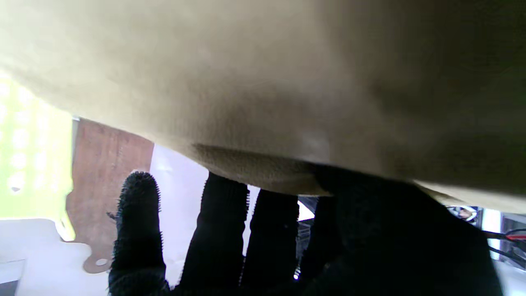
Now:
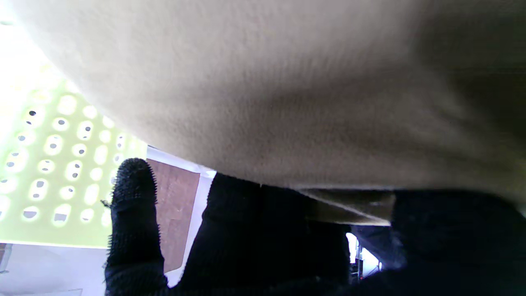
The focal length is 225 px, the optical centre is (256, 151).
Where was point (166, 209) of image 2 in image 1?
[118, 174]
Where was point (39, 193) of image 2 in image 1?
out of view
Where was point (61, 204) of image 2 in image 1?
out of view
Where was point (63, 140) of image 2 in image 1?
out of view
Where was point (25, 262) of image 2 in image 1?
out of view
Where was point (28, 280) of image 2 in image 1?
out of view
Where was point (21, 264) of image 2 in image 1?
out of view
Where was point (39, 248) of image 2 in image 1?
out of view
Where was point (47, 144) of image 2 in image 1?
out of view
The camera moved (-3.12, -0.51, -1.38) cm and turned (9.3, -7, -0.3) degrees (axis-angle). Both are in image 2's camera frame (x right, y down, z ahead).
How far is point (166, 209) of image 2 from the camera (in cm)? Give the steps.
Same point in image 1: (118, 174)
Lens distortion: small
With the camera's turn undone = (118, 174) rotated by (-9.3, 7, 0.3) degrees = (150, 209)
Shift in x = 150 − 166 = -16 px
Pixels from centre = 150 − 256 = -106 px
Depth = (focal length × move right − pixels from centre × move ahead) ÷ shift = (225 × (-3.12) − (-106) × (-1.38)) ÷ (-16) = (-702 − 146.28) ÷ (-16) = -848.28 ÷ (-16) = 53.0 cm
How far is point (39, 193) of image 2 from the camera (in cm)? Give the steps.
Same point in image 1: out of view, so can't triangulate
Depth ≈ 16.4 cm
